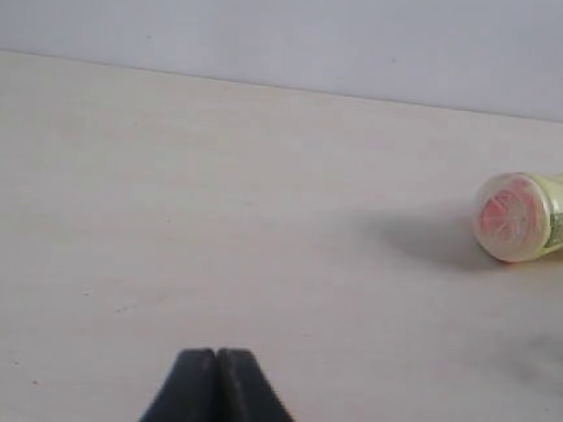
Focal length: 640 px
**Question:** Forward gap along the approach axis between gripper tips and the yellow bottle at x=558, y=214?
**Answer:** 30.8 cm

**Question:** How far apart sideways are the gripper tips and the yellow bottle at x=558, y=214, and in what direction?
**Answer:** Right: 22.7 cm

